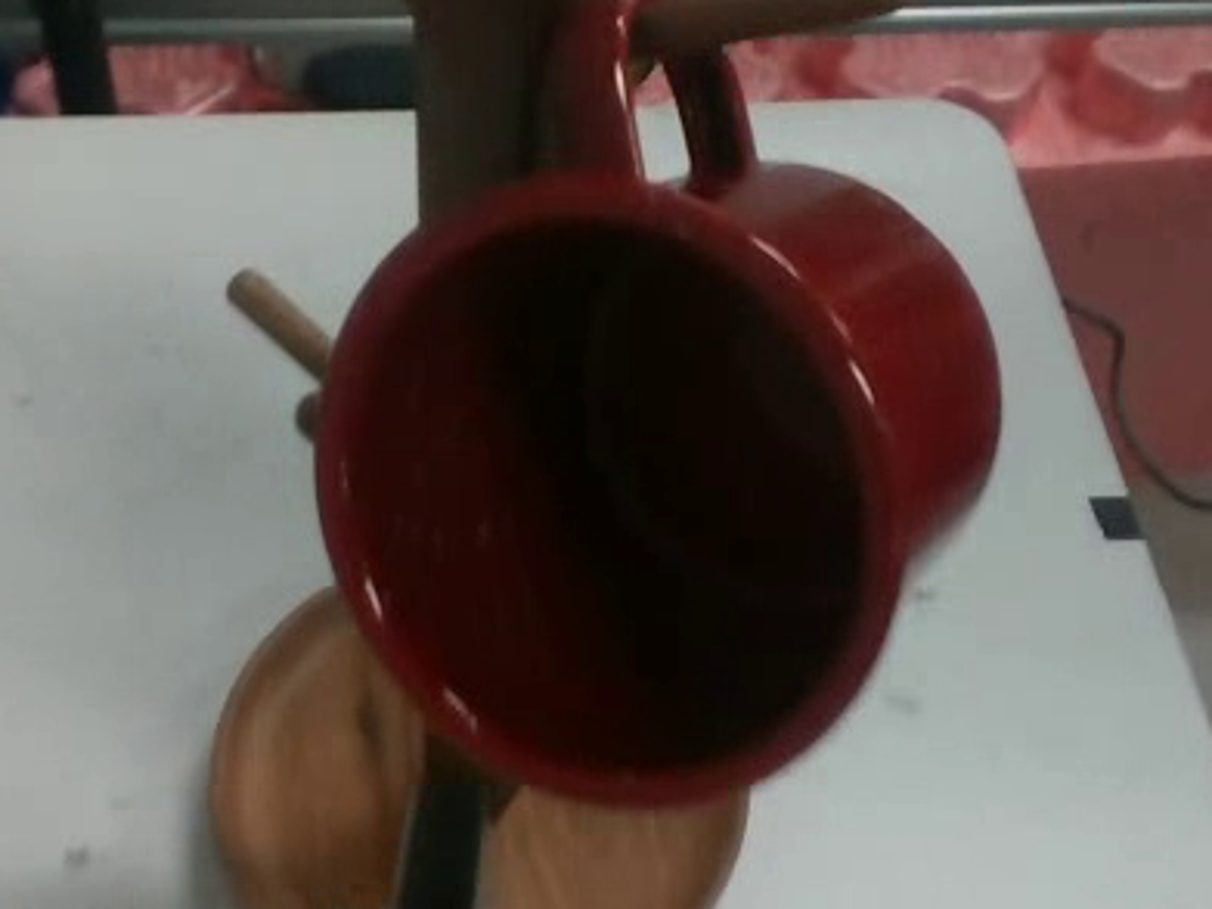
the red mug width = 9.5 cm
camera range to the red mug = 37.4 cm
